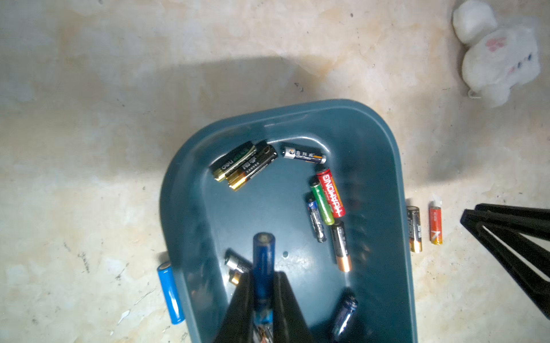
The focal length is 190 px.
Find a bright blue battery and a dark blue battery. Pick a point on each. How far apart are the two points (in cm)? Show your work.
Bright blue battery: pixel (169, 292), depth ~ 16.0 cm
Dark blue battery: pixel (264, 257), depth ~ 8.3 cm
Gap across the image ~ 10.1 cm
Depth gap = 16.0 - 8.3 = 7.7 cm
Distance = sqrt(gap across the image**2 + depth gap**2) = sqrt(10.1**2 + 7.7**2) = 12.7 cm
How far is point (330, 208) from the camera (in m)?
0.191
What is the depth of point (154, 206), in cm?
16.4
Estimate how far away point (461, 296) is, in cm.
25.8
